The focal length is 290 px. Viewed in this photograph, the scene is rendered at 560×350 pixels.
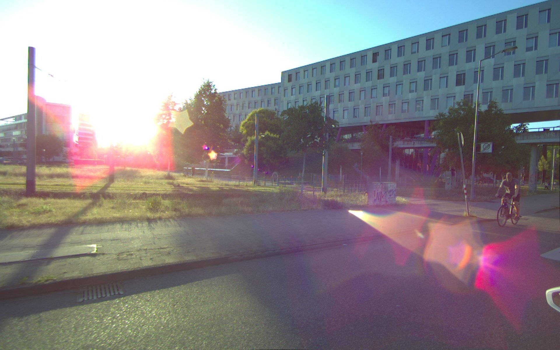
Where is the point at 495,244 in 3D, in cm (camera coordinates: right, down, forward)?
(484, 147, 650)

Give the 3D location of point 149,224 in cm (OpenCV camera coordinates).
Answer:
(-310, 106, 671)

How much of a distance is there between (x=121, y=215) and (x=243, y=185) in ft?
47.6

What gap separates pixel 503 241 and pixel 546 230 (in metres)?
3.00

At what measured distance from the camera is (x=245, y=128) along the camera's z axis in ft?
204

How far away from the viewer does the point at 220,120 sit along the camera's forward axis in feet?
99.4

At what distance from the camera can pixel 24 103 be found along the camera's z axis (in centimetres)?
1292

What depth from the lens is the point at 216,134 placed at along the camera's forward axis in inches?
1170

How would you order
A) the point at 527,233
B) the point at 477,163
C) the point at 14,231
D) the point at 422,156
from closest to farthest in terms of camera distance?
1. the point at 14,231
2. the point at 527,233
3. the point at 477,163
4. the point at 422,156

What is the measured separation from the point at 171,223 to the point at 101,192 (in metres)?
9.23

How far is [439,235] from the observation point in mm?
7491

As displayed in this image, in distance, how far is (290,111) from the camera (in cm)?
1279

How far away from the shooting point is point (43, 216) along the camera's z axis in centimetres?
684

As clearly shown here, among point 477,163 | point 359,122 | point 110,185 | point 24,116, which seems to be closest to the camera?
point 24,116

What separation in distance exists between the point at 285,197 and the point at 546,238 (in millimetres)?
8840

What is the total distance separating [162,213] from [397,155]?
3832cm

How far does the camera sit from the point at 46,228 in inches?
232

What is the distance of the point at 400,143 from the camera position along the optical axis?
48468 millimetres

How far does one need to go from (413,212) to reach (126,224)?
951 cm

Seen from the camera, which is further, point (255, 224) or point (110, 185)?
point (110, 185)

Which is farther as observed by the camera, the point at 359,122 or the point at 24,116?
the point at 359,122

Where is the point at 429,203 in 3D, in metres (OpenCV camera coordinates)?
(7.13, 1.24, 13.92)

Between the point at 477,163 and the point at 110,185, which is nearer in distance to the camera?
the point at 110,185
